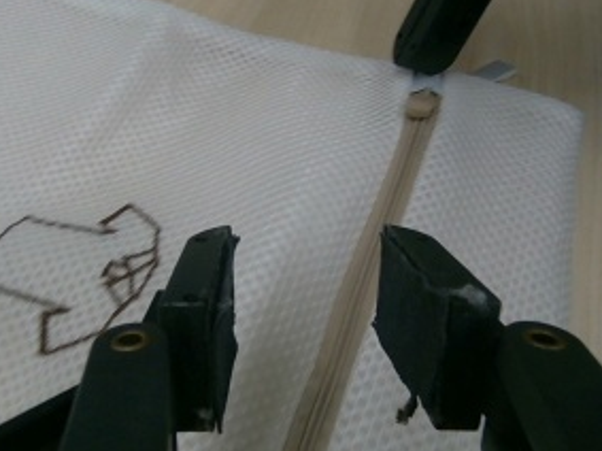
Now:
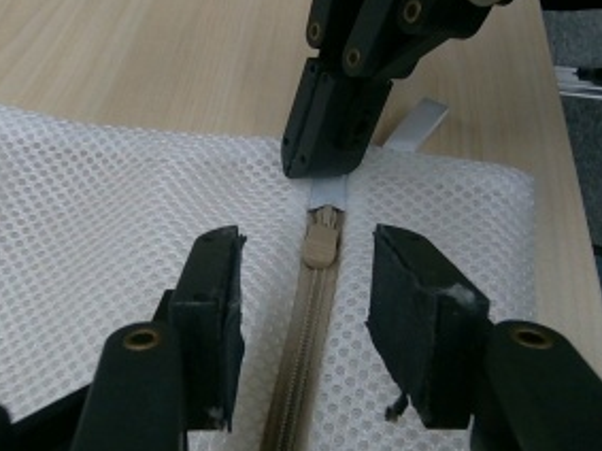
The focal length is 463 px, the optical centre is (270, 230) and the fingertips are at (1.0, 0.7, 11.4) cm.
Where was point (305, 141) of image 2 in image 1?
[417, 33]
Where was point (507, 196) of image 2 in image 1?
[561, 120]
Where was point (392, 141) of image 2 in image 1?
[473, 76]
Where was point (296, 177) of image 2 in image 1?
[403, 65]
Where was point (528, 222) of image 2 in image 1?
[574, 142]
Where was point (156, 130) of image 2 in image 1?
[295, 42]
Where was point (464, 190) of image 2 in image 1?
[528, 110]
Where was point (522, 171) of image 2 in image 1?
[575, 107]
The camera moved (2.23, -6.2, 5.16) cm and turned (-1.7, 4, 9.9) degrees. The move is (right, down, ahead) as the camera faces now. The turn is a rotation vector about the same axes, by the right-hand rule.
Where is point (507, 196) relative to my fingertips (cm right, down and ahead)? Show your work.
Same point in image 1: (561, 120)
Lens distortion: small
Corrected for the turn = (561, 120) rotated by (1.7, -4, -9.9) degrees = (497, 66)
Shift in y = 66 − 196 = -130 px
Pixels from centre = 66 − 230 = -164 px
Depth = (focal length × move down − pixels from centre × move ahead) / shift = (463 × (-6.2) − (-164) × 5.16) / (-130) = (-2870.6 − (-846.24)) / (-130) = -2024.36 / (-130) = 15.6 cm
Right of the camera = (x − centre x) × depth / focal length = (507 − 270) × 15.6 / 463 = 8.0 cm
Down from the camera = (y − centre y) × depth / focal length = (196 − 230) × 15.6 / 463 = -1.1 cm
Offset = (right, down, depth) − fingertips = (8.0, -1.1, 15.6) − (1.0, 0.7, 11.4) = (7.0, -1.8, 4.2) cm
Between the fingers? no
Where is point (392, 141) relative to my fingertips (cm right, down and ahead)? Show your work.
Same point in image 1: (473, 76)
Lens distortion: small
Corrected for the turn = (473, 76) rotated by (1.7, -4, -9.9) degrees = (408, 35)
Shift in y = 35 − 141 = -106 px
Pixels from centre = 35 − 230 = -195 px
Depth = (focal length × move down − pixels from centre × move ahead) / shift = (463 × (-6.2) − (-195) × 5.16) / (-106) = (-2870.6 − (-1006.2)) / (-106) = -1864.4 / (-106) = 17.6 cm
Right of the camera = (x − centre x) × depth / focal length = (392 − 270) × 17.6 / 463 = 4.6 cm
Down from the camera = (y − centre y) × depth / focal length = (141 − 230) × 17.6 / 463 = -3.4 cm
Offset = (right, down, depth) − fingertips = (4.6, -3.4, 17.6) − (1.0, 0.7, 11.4) = (3.6, -4.1, 6.2) cm
Between the fingers? no
